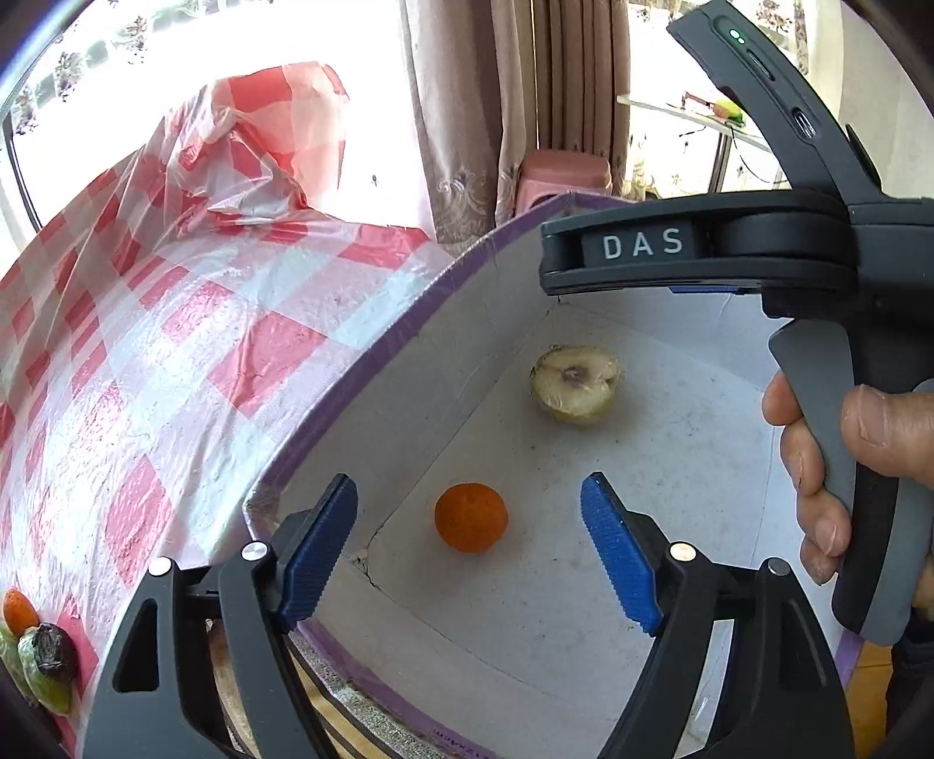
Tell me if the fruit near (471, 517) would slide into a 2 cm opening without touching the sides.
no
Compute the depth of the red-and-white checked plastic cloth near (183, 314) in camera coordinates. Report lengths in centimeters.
20.1
